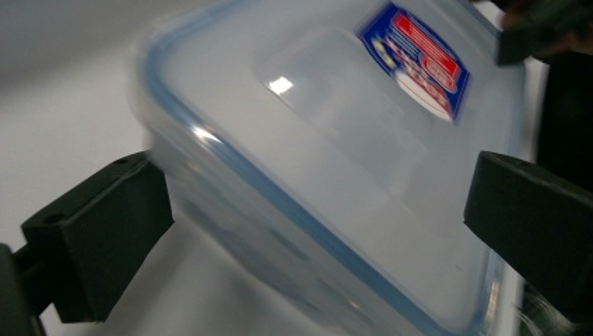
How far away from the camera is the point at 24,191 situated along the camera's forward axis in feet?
0.353

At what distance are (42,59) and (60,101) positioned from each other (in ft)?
0.073

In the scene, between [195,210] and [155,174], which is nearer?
[155,174]

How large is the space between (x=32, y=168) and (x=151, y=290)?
63 millimetres

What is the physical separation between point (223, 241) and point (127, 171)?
6.4cm

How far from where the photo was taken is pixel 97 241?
0.062 meters

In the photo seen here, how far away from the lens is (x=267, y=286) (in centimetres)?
13.0

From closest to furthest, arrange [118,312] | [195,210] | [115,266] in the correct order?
[115,266] → [118,312] → [195,210]

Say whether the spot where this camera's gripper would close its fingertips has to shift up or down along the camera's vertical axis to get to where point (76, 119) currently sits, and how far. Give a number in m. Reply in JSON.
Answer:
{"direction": "up", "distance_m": 0.028}

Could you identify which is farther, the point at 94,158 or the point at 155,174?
the point at 94,158

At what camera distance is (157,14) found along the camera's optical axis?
0.166m

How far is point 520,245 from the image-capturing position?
0.075m

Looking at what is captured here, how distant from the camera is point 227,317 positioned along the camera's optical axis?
0.118m

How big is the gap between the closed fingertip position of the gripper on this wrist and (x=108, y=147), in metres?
0.090

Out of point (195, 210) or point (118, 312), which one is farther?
point (195, 210)

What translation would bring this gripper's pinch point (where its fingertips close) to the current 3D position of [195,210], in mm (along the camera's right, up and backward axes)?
(-52, -10, -12)

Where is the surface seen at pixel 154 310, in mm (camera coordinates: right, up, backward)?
(-51, -51, -109)

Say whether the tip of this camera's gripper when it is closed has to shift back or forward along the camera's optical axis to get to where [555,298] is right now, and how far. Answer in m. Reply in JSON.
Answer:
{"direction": "back", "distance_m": 0.045}

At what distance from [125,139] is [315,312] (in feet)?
0.368

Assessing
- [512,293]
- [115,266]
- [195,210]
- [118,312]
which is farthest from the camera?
[512,293]

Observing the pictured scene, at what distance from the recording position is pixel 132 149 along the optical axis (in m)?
0.130

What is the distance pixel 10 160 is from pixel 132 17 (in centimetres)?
9.2

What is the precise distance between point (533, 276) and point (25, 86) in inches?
7.24

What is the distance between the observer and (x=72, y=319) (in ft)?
0.201

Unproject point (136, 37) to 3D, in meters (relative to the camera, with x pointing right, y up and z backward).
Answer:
(-0.082, 0.067, -0.154)

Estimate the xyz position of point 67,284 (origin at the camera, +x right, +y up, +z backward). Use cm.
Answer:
(-4.5, -2.3, -5.9)

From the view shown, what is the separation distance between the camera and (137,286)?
0.110m
